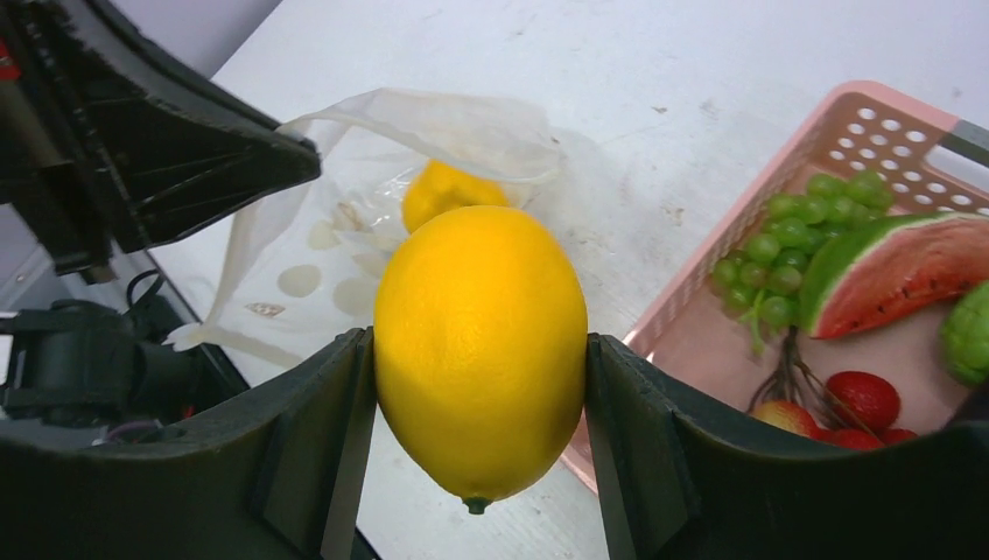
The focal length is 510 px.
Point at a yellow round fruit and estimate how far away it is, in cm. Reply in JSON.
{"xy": [478, 306], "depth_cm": 12.0}
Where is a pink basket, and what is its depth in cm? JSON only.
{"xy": [870, 128], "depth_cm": 31.9}
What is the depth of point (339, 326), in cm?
45.1
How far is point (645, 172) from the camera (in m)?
0.41
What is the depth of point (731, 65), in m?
0.42
